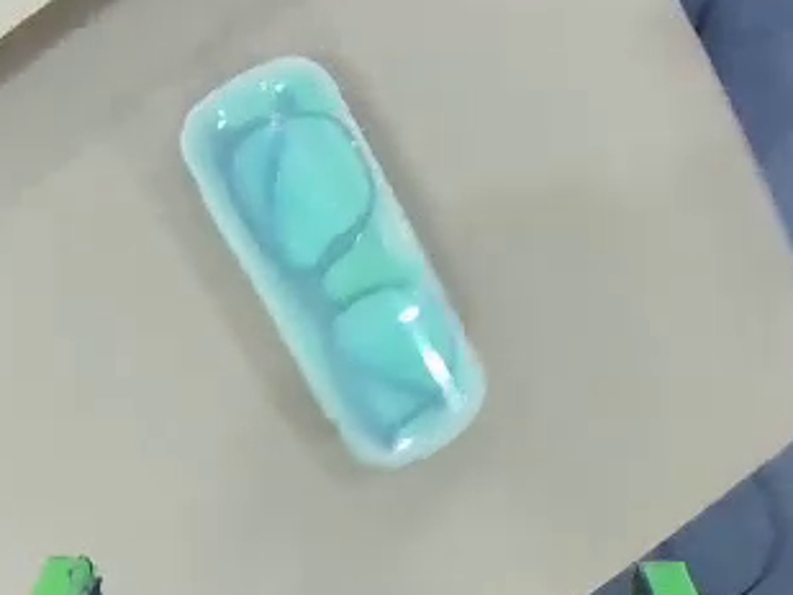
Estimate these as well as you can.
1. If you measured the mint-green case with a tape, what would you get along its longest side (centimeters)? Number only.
16.0
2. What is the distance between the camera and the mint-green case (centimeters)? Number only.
32.2
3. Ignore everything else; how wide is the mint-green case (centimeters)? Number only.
6.0
